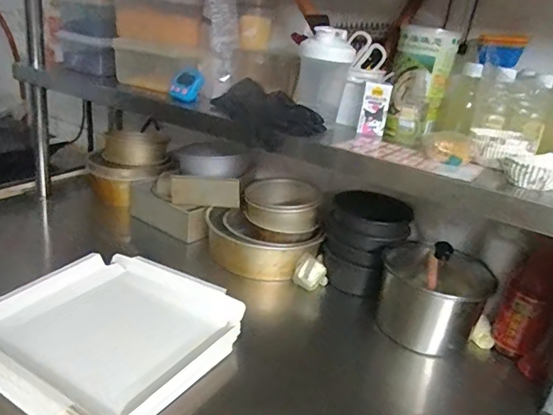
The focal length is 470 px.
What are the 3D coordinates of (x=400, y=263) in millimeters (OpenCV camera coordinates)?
(230, 105, 874)

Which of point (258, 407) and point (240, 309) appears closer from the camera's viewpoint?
point (240, 309)

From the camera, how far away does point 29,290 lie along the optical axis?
0.743 metres

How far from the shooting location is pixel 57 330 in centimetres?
72.1

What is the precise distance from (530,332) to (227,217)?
623 mm

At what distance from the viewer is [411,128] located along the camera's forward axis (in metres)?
0.801

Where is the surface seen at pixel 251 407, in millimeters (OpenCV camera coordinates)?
(-50, 394, 927)

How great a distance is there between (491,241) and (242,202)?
0.490 meters

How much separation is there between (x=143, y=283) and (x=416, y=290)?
18.51 inches

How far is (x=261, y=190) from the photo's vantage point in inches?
42.17

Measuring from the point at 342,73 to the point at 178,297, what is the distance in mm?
478

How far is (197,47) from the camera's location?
919mm

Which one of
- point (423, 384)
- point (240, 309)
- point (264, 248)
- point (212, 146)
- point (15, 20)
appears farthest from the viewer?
point (15, 20)

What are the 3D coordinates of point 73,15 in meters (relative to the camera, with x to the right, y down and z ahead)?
(-0.427, -0.403, 0.988)

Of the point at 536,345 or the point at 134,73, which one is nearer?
the point at 536,345

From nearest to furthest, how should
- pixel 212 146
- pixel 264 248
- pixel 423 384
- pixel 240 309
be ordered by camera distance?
pixel 240 309
pixel 423 384
pixel 264 248
pixel 212 146

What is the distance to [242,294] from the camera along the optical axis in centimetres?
95.6

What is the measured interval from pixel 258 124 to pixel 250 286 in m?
0.330

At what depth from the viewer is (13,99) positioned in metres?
1.412

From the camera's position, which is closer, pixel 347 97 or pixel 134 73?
pixel 347 97

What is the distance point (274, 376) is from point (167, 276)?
30.4 cm

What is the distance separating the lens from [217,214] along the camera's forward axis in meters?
1.058

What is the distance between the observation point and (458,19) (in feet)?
2.720
